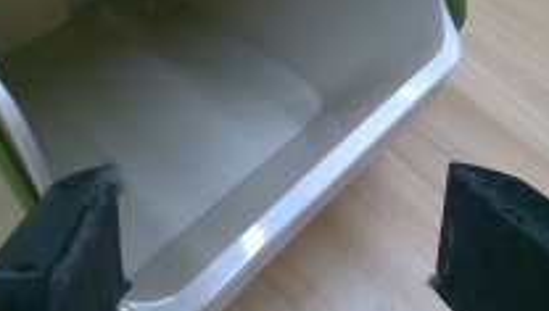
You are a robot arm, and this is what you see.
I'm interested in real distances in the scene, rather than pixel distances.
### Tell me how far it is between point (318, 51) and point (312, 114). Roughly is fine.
3 centimeters

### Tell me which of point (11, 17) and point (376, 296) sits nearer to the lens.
Point (376, 296)

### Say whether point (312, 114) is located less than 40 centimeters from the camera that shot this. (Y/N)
Y

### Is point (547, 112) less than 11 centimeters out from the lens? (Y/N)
N

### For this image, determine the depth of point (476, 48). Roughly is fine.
28 centimeters

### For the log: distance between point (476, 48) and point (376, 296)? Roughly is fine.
14 centimeters

